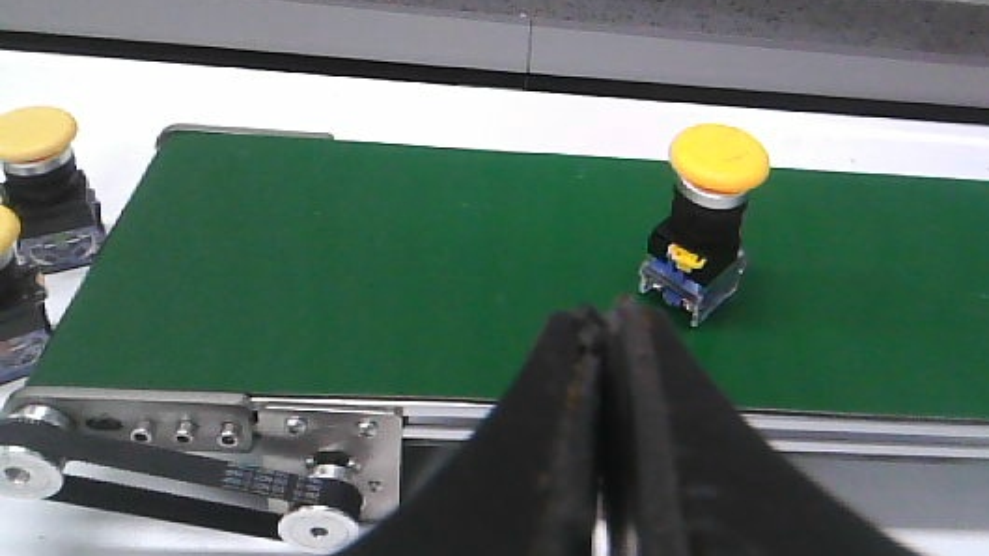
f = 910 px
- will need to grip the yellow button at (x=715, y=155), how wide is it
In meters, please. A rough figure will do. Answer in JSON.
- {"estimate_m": 0.04}
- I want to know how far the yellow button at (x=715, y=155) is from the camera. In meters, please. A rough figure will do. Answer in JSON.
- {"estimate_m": 0.34}
